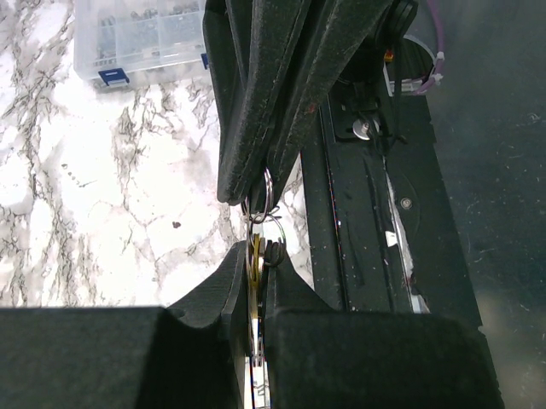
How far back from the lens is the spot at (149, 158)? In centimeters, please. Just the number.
38.5
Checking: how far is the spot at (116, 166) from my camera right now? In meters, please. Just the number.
0.382
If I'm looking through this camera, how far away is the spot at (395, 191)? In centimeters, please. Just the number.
36.1
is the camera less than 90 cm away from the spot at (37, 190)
yes
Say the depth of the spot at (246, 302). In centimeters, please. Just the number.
10.0
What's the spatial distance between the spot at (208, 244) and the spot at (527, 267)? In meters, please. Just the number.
0.324
